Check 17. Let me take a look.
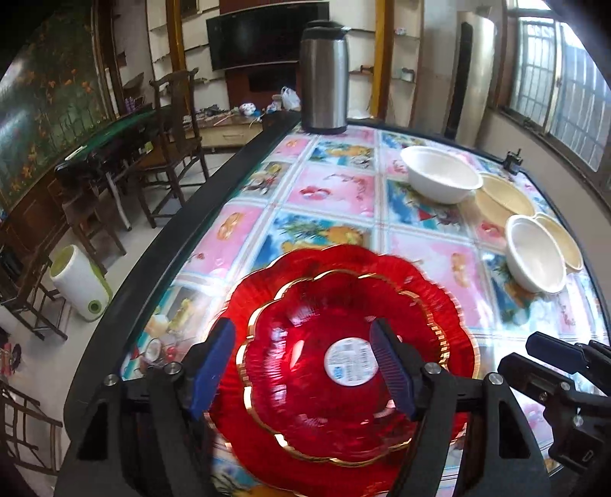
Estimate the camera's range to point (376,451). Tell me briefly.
Somewhere near 0.110 meters.
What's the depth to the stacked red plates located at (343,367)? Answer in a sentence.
The stacked red plates located at (343,367) sit about 0.179 meters away.
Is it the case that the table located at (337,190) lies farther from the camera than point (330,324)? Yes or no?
Yes
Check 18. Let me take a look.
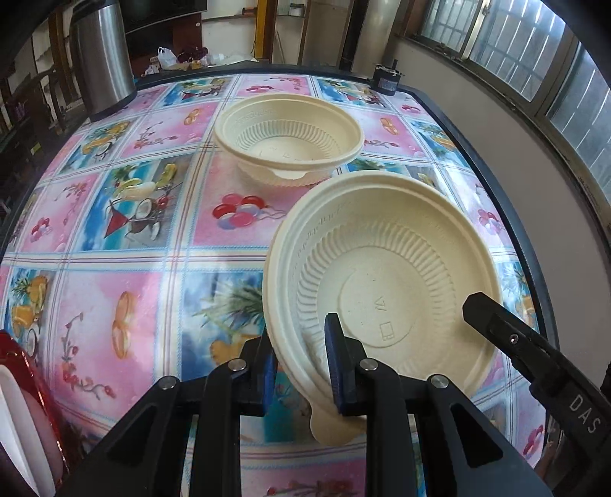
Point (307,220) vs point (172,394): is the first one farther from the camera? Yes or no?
Yes
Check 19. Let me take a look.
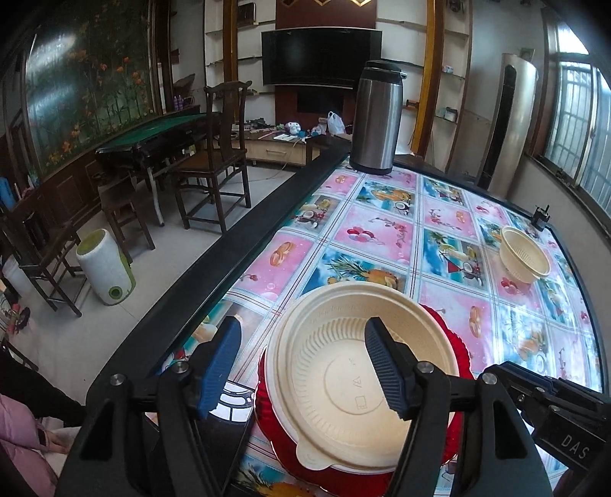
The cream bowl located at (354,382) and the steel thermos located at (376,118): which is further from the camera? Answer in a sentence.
The steel thermos is the farther one.
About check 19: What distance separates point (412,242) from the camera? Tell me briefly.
About 0.373 meters from the camera.
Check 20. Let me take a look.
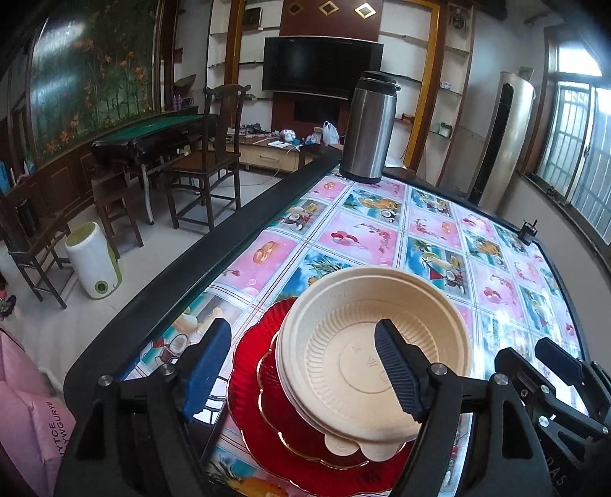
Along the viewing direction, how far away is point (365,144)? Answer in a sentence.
I'd estimate 0.548 meters.
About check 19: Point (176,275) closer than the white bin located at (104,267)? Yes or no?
No
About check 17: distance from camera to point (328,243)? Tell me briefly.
Depth: 0.277 meters.
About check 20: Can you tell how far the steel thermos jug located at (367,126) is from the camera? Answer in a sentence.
I'd say 0.517 meters.
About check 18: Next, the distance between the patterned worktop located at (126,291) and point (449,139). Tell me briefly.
Roughly 0.507 meters in a straight line.
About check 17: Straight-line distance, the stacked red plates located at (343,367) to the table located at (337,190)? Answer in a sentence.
That's roughly 0.260 meters.
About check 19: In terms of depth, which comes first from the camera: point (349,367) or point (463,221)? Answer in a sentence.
It looks like point (349,367) is nearer.
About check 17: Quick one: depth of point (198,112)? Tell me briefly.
Around 2.194 meters.
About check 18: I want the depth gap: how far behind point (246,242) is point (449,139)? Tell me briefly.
Just about 0.144 meters.
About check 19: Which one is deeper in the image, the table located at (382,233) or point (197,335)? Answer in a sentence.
The table located at (382,233) is deeper.
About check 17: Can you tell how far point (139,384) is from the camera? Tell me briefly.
Approximately 0.063 meters.
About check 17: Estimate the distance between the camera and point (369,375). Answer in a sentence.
It's roughly 0.173 meters from the lens.
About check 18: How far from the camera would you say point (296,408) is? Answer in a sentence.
I'd say 0.133 meters.
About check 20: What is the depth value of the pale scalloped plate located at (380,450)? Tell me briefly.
Close to 0.096 meters.
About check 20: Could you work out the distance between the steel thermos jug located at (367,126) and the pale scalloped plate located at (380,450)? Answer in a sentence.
That's roughly 0.625 meters.
